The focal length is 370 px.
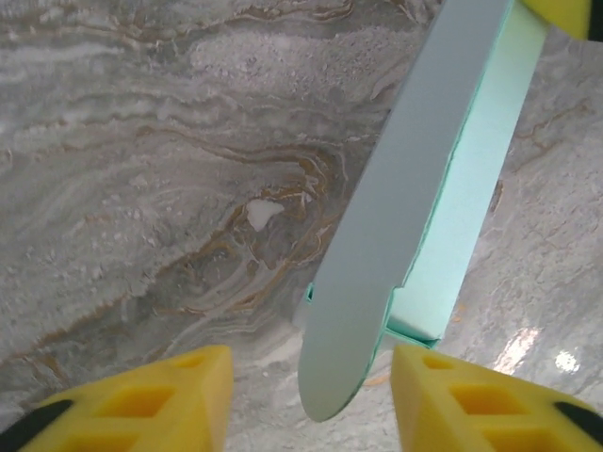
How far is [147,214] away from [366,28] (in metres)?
0.202

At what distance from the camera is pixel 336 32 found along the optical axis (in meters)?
0.265

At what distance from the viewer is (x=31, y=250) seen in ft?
0.665

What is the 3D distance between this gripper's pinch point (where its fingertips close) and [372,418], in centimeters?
12.1

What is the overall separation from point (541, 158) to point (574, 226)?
49mm

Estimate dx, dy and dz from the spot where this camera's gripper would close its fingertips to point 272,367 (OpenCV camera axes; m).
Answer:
(-0.019, 0.039, 0.101)

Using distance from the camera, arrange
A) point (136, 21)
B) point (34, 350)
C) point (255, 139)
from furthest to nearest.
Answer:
point (136, 21) > point (255, 139) > point (34, 350)

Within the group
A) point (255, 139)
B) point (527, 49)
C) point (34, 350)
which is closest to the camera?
point (527, 49)

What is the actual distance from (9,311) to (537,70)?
1.219ft

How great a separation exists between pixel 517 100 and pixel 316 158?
4.76 inches

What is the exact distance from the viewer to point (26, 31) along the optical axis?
0.805 feet

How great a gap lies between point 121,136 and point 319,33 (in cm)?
15.4

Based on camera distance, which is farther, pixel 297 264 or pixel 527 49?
pixel 297 264

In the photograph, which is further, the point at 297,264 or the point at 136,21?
the point at 136,21

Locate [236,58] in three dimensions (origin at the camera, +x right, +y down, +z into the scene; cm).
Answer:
(-4.7, -11.5, 25.2)

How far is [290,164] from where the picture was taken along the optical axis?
0.757 ft

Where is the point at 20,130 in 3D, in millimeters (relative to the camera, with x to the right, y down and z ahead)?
(-175, -59, 224)

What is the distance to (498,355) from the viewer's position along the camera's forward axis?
205 mm

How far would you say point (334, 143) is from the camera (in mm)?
238

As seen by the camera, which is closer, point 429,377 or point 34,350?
point 429,377

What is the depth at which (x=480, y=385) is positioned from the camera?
6.9 centimetres

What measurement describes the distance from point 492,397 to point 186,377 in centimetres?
5.9

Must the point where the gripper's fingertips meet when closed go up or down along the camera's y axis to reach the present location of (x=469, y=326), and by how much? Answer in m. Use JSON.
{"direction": "down", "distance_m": 0.022}

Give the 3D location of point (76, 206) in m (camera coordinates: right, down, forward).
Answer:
(-0.133, -0.012, 0.212)

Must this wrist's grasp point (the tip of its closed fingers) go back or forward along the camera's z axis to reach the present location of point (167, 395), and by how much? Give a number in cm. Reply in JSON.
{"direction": "back", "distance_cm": 2.4}

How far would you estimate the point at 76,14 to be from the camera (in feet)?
0.830

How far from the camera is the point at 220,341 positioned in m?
0.196
